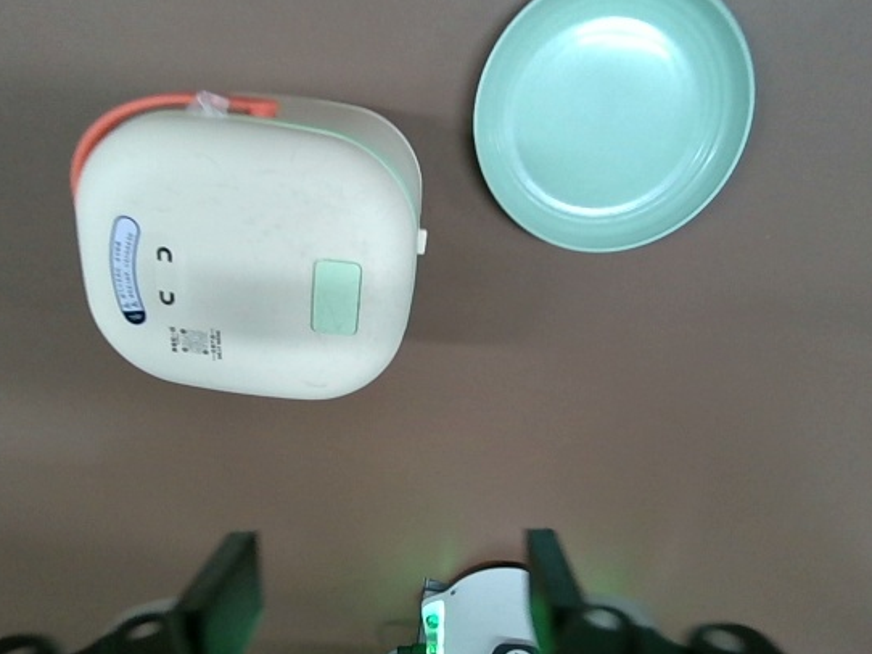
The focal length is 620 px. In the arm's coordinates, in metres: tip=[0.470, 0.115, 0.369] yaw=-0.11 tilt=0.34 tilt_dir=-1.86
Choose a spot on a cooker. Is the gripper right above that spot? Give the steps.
Cooker: at (246, 250)
Where the gripper would land: (452, 178)
Gap right in the picture ≈ -0.102 m
Gap up in the picture ≈ 0.007 m, after correcting for the viewing angle (in raw pixels, the point is below the landing spot)
Picture right, in the arm's axes = (cos(yaw), sin(yaw)) = (cos(-0.11), sin(-0.11)) = (0.994, -0.110)
Picture up, in the arm's axes = (-sin(yaw), cos(yaw)) = (0.110, 0.994)
Move = gap right · picture right + gap up · picture up = -0.102 · (0.994, -0.110) + 0.007 · (0.110, 0.994) = (-0.101, 0.018) m
Goal = tip + move = (0.470, 0.115) + (-0.101, 0.018) = (0.369, 0.133) m
Distance to move = √((-0.101)² + 0.018²) = 0.103 m
Lined up (within 0.02 m)? 0.103 ≥ 0.02, so no
